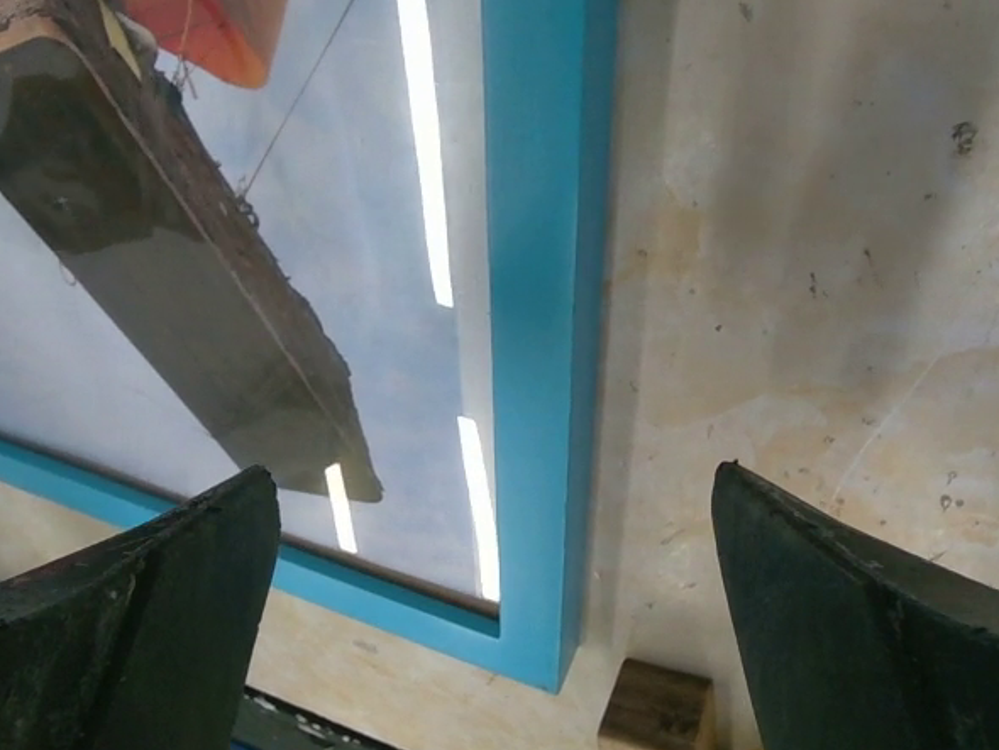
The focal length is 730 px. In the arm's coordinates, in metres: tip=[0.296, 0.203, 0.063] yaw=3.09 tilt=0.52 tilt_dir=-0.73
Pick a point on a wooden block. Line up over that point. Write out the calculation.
Wooden block: at (661, 725)
Where the gripper would land: (552, 400)
Offset right in the image: about 0.038 m
Offset up in the image: about -0.112 m
Image right, in the arm's axes = (cos(yaw), sin(yaw)) = (cos(3.09), sin(3.09)) = (-0.999, 0.052)
Image up, in the arm's axes = (-sin(yaw), cos(yaw)) = (-0.052, -0.999)
Move = offset right * image right + offset up * image up = 0.038 * (-0.999, 0.052) + (-0.112) * (-0.052, -0.999) = (-0.032, 0.114) m
Target = tip + move = (0.296, 0.203) + (-0.032, 0.114) = (0.264, 0.317) m
Length of the move = sqrt((-0.032)^2 + 0.114^2) = 0.118 m
Lined up before the move (within 0.02 m)? 0.118 >= 0.02, so no
